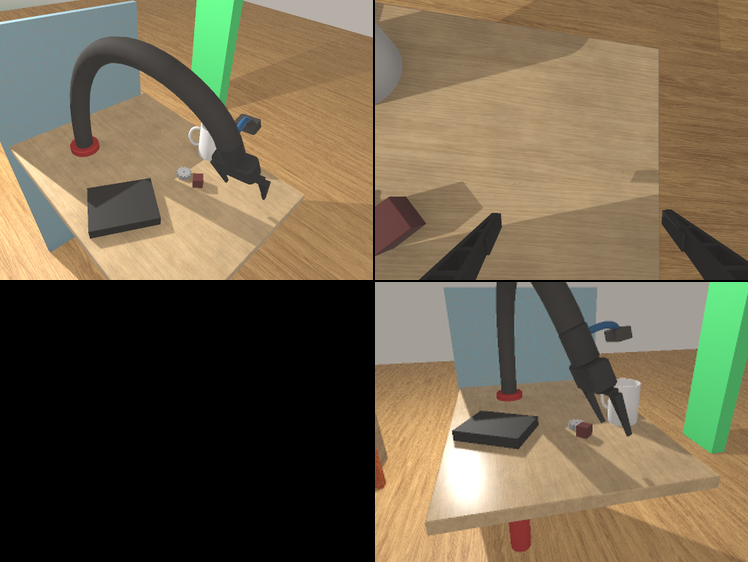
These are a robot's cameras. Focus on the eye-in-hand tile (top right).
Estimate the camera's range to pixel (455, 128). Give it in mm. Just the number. 246
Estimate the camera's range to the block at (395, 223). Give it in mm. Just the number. 195
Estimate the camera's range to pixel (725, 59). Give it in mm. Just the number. 1161
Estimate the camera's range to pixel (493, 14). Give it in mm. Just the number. 1041
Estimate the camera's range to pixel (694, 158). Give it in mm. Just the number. 1038
